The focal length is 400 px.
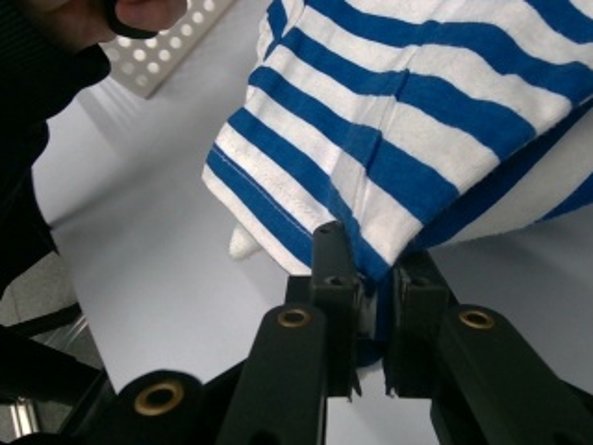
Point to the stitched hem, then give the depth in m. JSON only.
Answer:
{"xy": [271, 214], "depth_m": 0.145}

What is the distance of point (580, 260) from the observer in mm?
143

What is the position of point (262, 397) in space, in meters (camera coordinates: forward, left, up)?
(0.051, 0.004, -0.022)

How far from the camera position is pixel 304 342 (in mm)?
62

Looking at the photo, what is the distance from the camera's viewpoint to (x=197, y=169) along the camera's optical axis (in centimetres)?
28.3

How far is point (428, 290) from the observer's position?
0.072m

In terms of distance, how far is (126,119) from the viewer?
1.193ft

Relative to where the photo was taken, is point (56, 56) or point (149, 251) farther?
point (149, 251)

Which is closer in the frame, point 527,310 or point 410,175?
point 410,175

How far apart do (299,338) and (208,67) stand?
0.312 meters

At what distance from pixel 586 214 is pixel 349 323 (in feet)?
0.413

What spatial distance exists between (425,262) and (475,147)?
0.025 metres

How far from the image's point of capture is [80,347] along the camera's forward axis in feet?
4.204

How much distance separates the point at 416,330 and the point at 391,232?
0.021 metres

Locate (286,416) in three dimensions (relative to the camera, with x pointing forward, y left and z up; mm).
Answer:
(47, 1, -23)

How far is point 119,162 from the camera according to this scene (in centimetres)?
34.0

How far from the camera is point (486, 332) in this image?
6.1cm

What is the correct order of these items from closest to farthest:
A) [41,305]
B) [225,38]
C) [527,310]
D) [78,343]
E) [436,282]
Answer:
[436,282], [527,310], [225,38], [78,343], [41,305]
